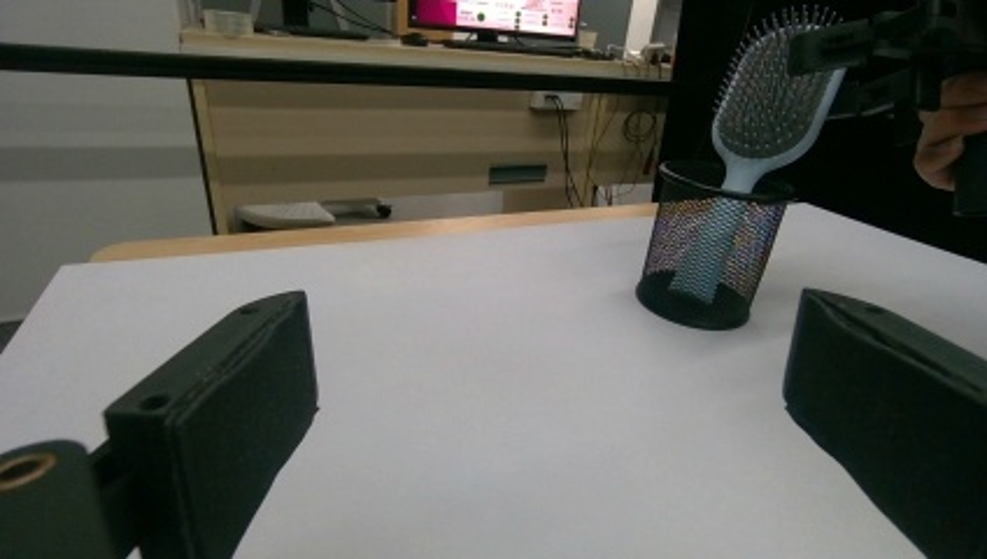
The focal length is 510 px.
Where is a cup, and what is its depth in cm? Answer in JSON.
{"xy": [713, 231], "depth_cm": 32.4}
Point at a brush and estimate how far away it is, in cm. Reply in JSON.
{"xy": [771, 110], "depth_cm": 34.7}
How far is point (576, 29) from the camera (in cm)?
179.6
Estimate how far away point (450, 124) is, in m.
1.494
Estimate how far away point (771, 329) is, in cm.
35.5
